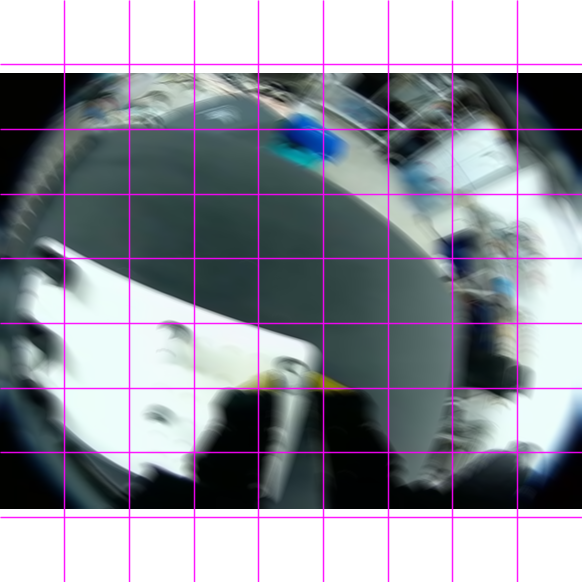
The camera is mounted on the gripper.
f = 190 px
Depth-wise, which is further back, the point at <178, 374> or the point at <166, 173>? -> point at <166, 173>
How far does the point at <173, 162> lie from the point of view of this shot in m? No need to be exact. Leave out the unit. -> 0.13
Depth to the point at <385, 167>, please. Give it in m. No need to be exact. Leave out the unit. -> 1.85
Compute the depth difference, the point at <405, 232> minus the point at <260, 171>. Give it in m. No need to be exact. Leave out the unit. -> 1.46
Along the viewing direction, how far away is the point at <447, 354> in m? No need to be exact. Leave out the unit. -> 0.26
